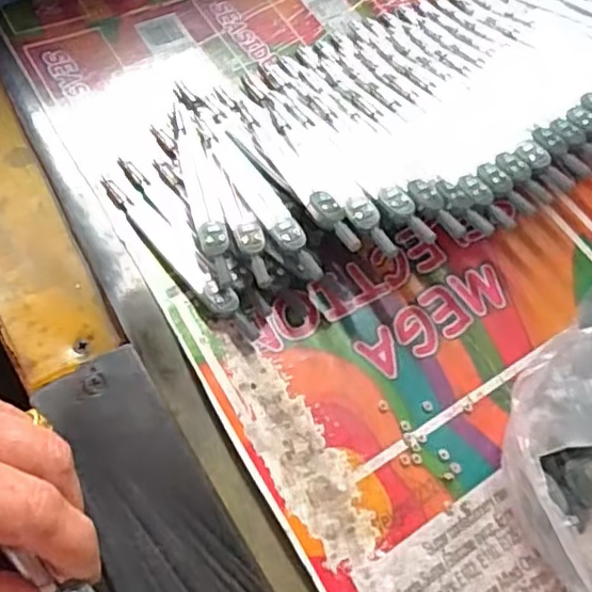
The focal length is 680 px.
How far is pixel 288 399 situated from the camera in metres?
0.316

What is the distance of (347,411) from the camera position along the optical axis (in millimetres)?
321

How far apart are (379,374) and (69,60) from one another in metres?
0.239

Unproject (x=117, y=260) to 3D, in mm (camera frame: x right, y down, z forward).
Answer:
(-86, -18, 317)

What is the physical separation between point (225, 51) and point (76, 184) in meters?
0.133

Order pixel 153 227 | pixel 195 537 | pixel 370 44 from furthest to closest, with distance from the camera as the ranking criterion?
pixel 370 44 → pixel 153 227 → pixel 195 537

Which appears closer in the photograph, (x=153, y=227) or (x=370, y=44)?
(x=153, y=227)

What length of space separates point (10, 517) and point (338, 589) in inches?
5.42

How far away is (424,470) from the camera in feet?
1.047

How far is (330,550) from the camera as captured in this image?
0.294m

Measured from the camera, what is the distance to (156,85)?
365 millimetres

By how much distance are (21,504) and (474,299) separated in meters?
0.240

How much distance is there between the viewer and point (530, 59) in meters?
0.413

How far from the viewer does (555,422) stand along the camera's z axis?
1.049 feet

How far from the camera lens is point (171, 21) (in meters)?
0.394

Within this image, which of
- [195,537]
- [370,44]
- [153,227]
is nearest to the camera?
[195,537]

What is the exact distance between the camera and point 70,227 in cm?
32.0

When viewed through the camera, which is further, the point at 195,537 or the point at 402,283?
the point at 402,283

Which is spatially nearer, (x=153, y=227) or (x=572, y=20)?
(x=153, y=227)

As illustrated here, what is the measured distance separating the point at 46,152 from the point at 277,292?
140mm

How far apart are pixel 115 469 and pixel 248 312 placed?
91mm

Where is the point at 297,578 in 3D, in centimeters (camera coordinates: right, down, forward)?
(-0.2, 10.8, 29.0)

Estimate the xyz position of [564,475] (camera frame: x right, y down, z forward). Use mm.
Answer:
(112, 73, 326)
